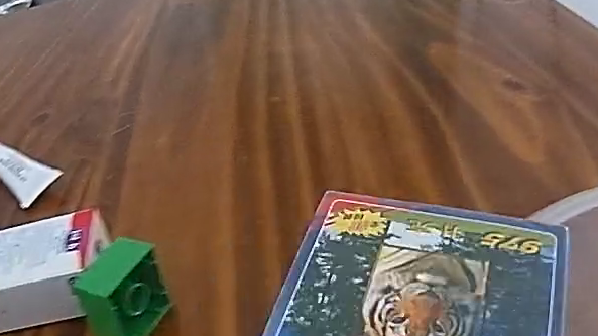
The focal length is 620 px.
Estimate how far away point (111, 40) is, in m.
0.547
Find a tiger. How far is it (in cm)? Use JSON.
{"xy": [420, 309], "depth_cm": 12.0}
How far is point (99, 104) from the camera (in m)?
0.420
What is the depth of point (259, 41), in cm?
49.8
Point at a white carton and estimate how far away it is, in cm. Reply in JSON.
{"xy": [4, 282], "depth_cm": 22.3}
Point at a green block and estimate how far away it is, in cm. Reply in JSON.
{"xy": [122, 296], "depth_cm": 21.9}
